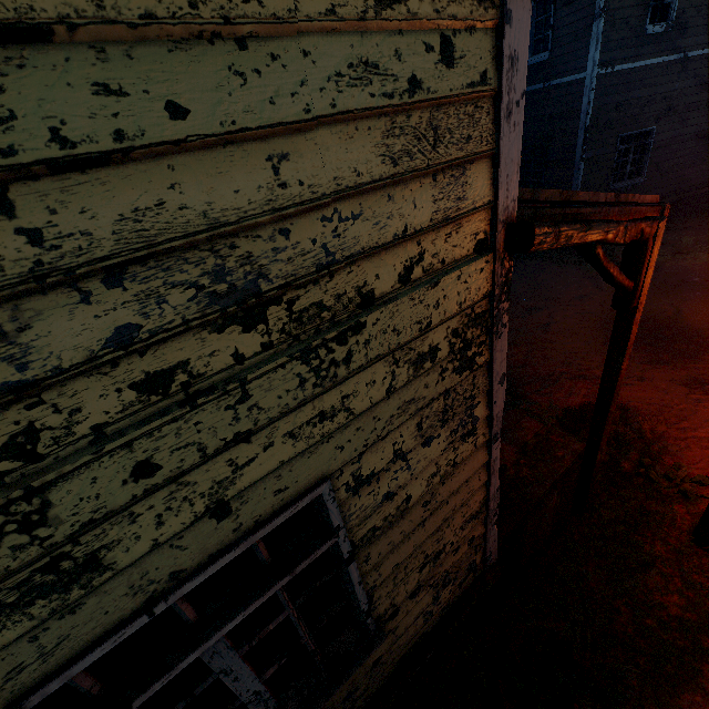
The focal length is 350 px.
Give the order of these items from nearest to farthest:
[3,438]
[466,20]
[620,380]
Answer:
[3,438] → [466,20] → [620,380]

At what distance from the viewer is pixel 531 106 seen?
1176 centimetres

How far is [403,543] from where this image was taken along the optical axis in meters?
2.20

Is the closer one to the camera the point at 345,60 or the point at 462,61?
the point at 345,60

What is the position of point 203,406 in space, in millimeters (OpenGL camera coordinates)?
(-469, -160, -1099)

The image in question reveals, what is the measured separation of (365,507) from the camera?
1.81 metres

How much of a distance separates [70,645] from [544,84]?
50.0 ft

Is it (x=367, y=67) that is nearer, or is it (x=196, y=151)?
(x=196, y=151)

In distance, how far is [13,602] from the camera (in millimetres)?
963

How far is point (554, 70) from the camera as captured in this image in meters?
10.6

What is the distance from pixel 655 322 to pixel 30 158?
33.9 ft

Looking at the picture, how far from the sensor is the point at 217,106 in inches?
34.5

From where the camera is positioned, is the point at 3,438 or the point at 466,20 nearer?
the point at 3,438

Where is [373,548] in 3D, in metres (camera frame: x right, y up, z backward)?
(0.11, -1.10, -2.00)

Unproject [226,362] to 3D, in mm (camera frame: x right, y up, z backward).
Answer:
(-404, -26, -1120)

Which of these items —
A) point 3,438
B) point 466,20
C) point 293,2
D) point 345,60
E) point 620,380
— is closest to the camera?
point 3,438

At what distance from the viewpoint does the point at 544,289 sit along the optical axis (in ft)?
33.6

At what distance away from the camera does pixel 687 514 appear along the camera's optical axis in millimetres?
4367

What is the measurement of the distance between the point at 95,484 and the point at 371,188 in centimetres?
124

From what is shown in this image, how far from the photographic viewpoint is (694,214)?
43.0ft

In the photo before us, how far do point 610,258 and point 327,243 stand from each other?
1315 cm

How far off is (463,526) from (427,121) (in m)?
2.62

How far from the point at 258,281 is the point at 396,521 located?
1633 mm
